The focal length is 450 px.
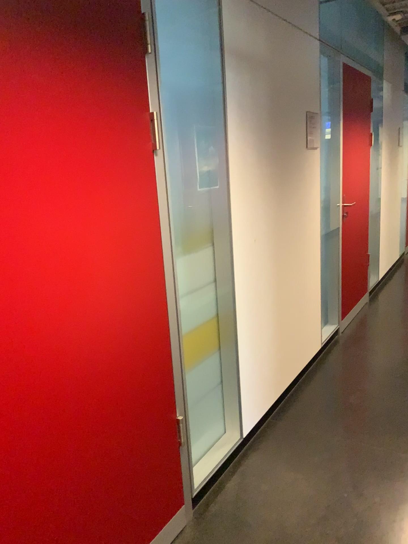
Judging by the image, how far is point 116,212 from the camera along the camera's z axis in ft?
4.65

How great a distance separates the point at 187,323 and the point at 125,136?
0.90 meters

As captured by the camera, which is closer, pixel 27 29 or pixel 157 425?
pixel 27 29

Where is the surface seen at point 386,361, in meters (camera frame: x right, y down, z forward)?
(1.29, 0.67, 3.17)

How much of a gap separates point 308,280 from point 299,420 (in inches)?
37.1

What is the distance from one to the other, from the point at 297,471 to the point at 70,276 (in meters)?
1.51

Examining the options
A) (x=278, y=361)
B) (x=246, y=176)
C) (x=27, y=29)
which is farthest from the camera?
(x=278, y=361)

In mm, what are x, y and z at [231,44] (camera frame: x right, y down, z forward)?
(124, -965, 1969)

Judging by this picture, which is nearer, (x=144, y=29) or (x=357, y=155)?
(x=144, y=29)

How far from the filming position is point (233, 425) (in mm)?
2271

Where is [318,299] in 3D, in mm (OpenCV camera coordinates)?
(831, 242, 3248)

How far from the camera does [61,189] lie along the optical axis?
1222 mm

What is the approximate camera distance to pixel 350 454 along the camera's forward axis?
7.27ft

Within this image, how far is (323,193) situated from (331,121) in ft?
1.73

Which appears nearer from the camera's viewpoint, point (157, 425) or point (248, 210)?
point (157, 425)

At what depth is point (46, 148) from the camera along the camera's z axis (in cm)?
117

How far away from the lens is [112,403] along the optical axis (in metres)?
1.46

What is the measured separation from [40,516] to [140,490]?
453 millimetres

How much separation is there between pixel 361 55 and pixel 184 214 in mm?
2728

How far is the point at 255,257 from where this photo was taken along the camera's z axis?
7.43 ft

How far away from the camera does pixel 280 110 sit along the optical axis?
96.6 inches

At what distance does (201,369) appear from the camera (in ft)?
7.05

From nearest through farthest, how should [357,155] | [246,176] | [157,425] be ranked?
1. [157,425]
2. [246,176]
3. [357,155]
